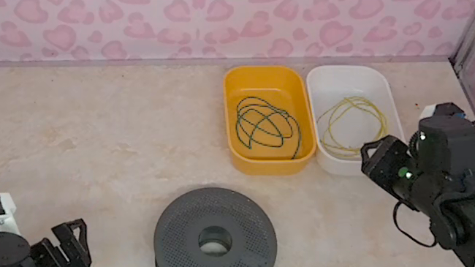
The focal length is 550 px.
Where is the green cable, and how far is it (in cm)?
(258, 121), 111.1 cm
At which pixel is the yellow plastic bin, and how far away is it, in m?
(270, 112), 1.119 m
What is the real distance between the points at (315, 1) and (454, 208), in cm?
64.8
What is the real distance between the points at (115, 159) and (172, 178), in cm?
11.8
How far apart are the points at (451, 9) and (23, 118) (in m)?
0.938
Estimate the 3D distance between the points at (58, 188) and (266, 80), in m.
0.466
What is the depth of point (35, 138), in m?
1.112
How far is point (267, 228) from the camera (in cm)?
90.6
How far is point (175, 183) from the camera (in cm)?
103.2
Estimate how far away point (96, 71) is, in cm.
122.8
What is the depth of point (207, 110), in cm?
115.4
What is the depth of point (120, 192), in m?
1.030
